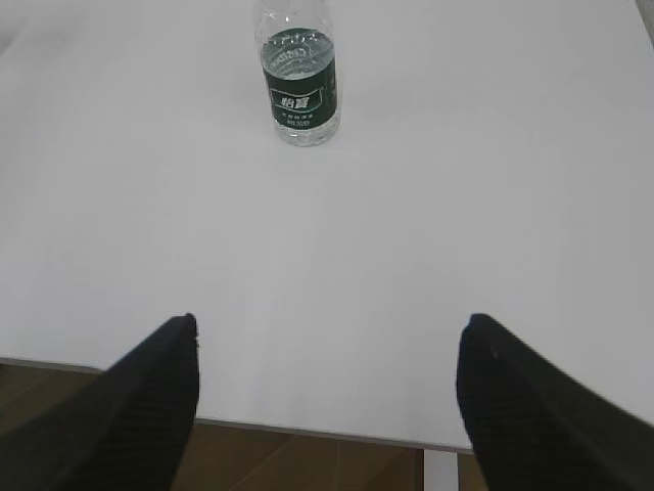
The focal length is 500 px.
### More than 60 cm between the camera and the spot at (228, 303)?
no

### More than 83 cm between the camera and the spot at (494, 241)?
no

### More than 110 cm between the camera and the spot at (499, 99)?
no

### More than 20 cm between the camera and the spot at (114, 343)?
yes

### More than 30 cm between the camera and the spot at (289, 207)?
yes

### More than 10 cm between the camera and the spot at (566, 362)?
yes

